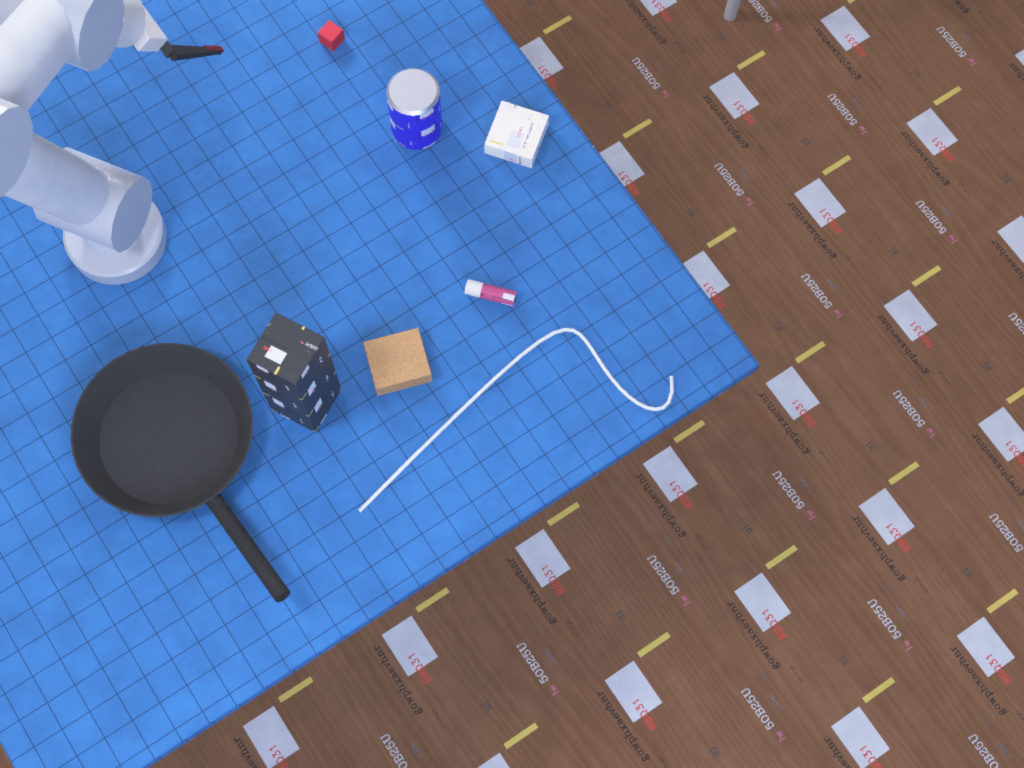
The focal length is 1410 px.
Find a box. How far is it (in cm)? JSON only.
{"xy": [516, 134], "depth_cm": 202.5}
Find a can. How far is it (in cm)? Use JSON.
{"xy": [414, 108], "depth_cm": 194.4}
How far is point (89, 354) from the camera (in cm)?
194.1
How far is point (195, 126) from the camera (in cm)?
205.3
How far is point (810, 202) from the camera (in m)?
2.99
